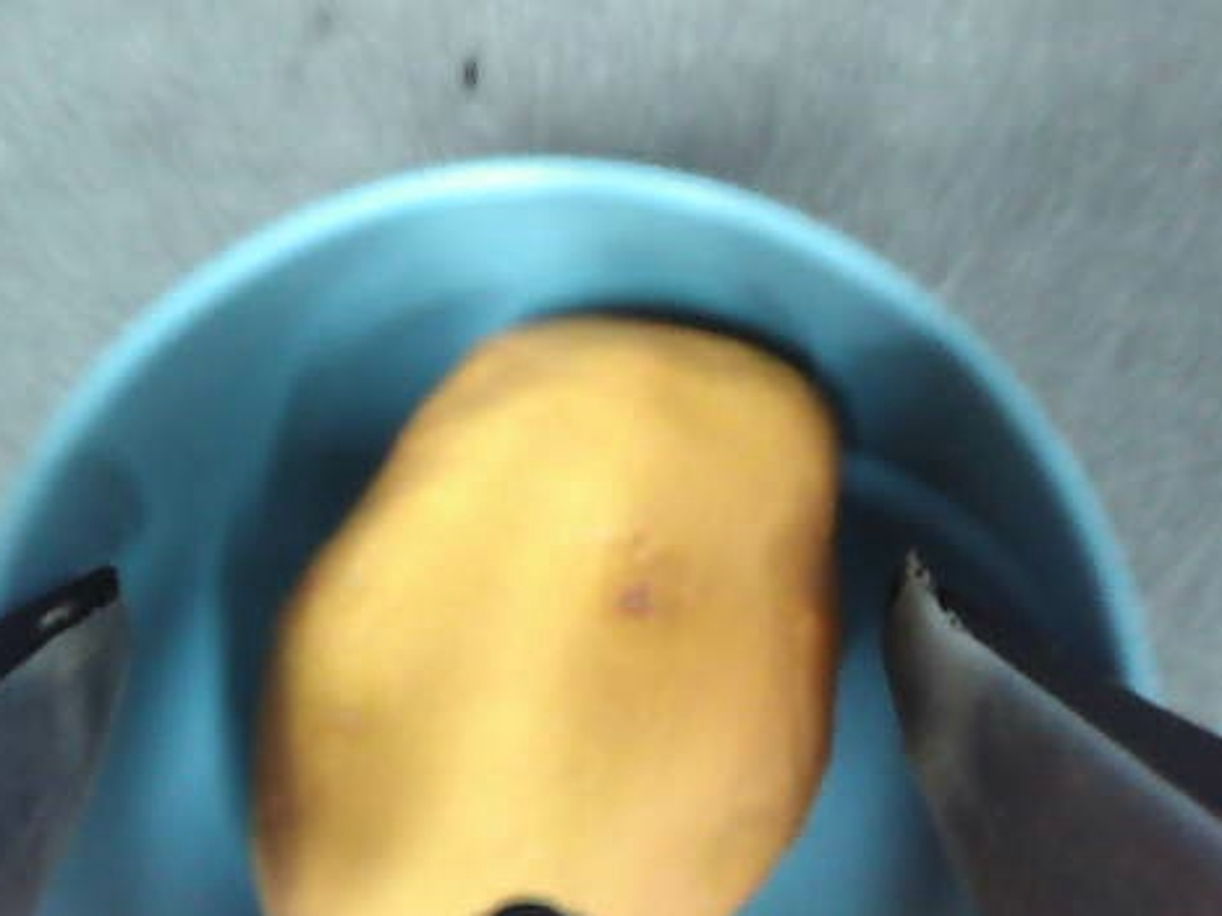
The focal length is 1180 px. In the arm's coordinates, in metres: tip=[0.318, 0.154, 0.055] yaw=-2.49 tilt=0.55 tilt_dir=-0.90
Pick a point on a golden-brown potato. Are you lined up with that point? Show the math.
Golden-brown potato: at (553, 642)
Where the gripper would land: (507, 600)
Error right in the image ≈ 0.005 m
Error up in the image ≈ -0.004 m
Image right, in the arm's axes = (cos(yaw), sin(yaw)) = (cos(-2.49), sin(-2.49)) = (-0.795, -0.606)
Image up, in the arm's axes = (-sin(yaw), cos(yaw)) = (0.606, -0.795)
Move = error right * image right + error up * image up = 0.005 * (-0.795, -0.606) + (-0.004) * (0.606, -0.795) = (-0.006, 0.000) m
Goal = tip + move = (0.318, 0.154) + (-0.006, 0.000) = (0.312, 0.154) m
Distance to move = sqrt((-0.006)^2 + 0.000^2) = 0.006 m
Lined up (within 0.02 m)? 0.006 < 0.02, so yes
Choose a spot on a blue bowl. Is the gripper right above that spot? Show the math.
Blue bowl: at (176, 509)
Where the gripper would land: (507, 600)
Error right in the image ≈ -0.040 m
Error up in the image ≈ 0.010 m
Image right, in the arm's axes = (cos(yaw), sin(yaw)) = (cos(-2.49), sin(-2.49)) = (-0.795, -0.606)
Image up, in the arm's axes = (-sin(yaw), cos(yaw)) = (0.606, -0.795)
Move = error right * image right + error up * image up = -0.040 * (-0.795, -0.606) + 0.010 * (0.606, -0.795) = (0.038, 0.016) m
Goal = tip + move = (0.318, 0.154) + (0.038, 0.016) = (0.356, 0.170) m
Distance to move = sqrt(0.038^2 + 0.016^2) = 0.041 m
Lined up (within 0.02 m)? 0.041 >= 0.02, so no
